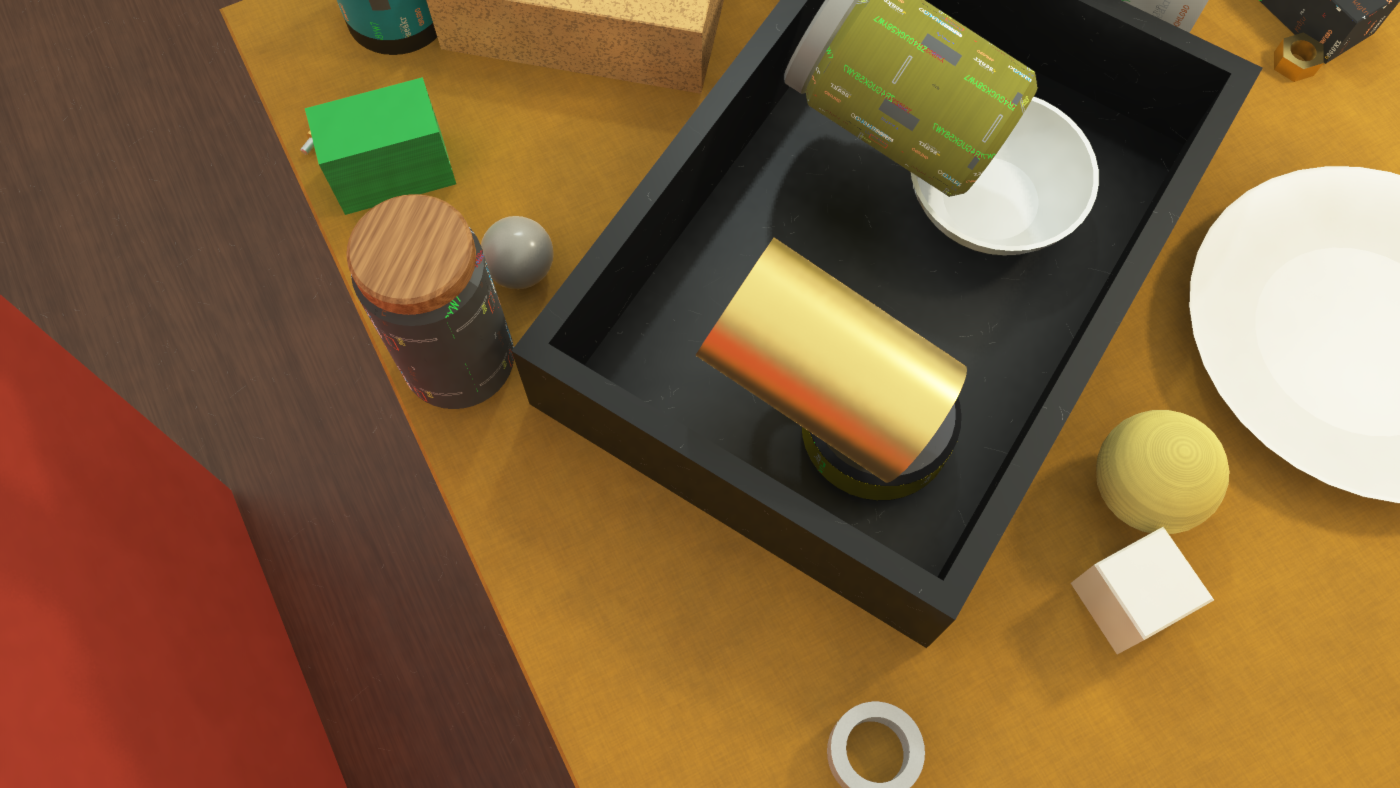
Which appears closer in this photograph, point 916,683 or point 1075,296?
point 916,683

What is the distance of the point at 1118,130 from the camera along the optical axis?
758 mm

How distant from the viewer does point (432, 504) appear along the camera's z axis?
1410 millimetres

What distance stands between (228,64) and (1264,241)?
140.7 cm

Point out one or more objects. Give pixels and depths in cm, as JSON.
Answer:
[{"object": "nut", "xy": [1301, 49], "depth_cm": 77.9}]

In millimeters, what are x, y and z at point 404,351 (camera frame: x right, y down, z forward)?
(-151, -22, 610)

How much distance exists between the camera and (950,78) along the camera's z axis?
630mm

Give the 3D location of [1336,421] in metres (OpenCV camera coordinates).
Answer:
(0.365, 0.016, 0.682)

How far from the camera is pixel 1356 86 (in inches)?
30.52

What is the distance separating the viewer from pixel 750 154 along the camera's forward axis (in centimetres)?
74.9

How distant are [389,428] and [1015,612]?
0.975m

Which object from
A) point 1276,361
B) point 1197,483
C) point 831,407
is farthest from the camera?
point 1276,361

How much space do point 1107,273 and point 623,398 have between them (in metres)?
0.315

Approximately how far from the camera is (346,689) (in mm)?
1329

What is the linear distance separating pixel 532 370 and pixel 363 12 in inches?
11.11

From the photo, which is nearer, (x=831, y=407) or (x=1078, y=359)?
(x=831, y=407)

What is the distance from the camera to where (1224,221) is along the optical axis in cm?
71.1

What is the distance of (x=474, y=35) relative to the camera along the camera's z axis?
76.0cm
